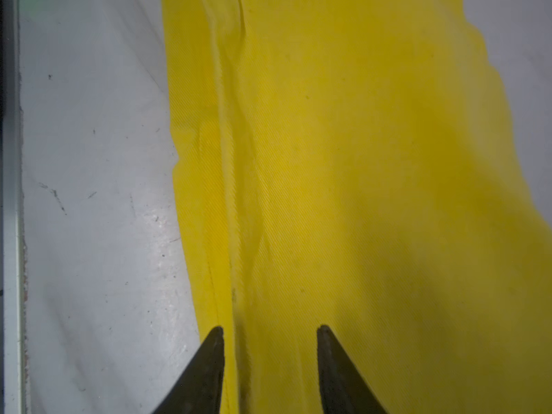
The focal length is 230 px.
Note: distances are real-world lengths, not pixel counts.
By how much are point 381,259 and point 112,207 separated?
164mm

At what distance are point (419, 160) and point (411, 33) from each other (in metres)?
0.083

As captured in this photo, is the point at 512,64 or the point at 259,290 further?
the point at 512,64

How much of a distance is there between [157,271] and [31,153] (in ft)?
0.359

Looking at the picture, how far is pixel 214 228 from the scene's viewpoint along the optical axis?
135 millimetres

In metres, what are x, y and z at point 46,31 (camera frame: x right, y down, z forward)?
(-0.160, -0.115, 0.155)

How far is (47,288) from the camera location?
0.429 ft

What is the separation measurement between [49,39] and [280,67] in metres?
0.162

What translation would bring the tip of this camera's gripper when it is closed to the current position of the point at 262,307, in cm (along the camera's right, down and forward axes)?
(-0.4, 0.2, 3.2)

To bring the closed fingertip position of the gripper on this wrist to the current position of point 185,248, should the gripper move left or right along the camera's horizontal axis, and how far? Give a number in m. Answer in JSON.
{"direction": "left", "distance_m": 0.051}

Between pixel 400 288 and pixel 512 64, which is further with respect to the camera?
pixel 512 64

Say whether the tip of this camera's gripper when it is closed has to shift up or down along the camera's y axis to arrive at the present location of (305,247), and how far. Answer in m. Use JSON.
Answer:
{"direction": "up", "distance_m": 0.028}

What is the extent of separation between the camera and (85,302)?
0.131 metres

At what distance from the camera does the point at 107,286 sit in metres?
0.133

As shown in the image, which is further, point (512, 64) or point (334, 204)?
point (512, 64)

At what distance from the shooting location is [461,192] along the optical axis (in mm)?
147

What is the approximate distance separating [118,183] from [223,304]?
0.096 metres

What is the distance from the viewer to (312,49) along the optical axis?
155 millimetres

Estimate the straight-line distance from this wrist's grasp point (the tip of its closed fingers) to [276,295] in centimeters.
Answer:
3.3

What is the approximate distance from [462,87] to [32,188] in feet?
0.931

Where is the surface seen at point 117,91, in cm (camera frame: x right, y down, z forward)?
(-10.6, -7.2, 15.1)

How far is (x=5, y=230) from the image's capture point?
13.5 centimetres

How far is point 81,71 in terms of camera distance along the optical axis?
0.499ft

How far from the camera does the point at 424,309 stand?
13.3 centimetres

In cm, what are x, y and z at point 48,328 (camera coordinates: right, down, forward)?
(-12.9, 6.5, 12.7)
